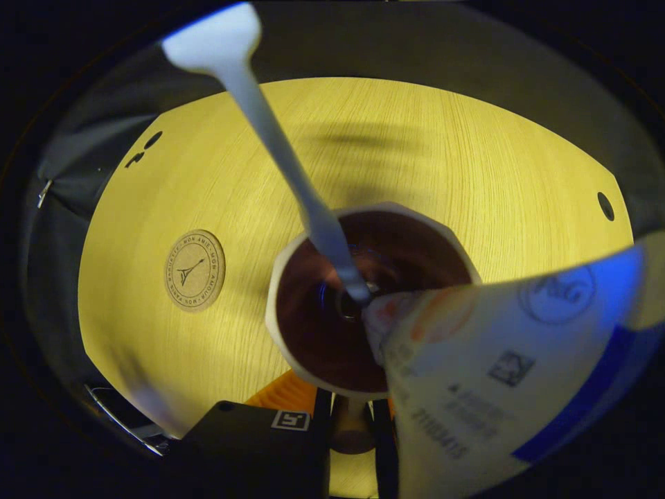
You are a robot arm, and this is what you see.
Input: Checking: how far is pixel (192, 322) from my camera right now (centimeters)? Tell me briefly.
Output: Looking through the camera, pixel (192, 322) is about 18.9cm away.
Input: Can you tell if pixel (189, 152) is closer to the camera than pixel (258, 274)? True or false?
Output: False.
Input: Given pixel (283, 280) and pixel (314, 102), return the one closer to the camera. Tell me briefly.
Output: Between pixel (283, 280) and pixel (314, 102), the one more in the foreground is pixel (283, 280).
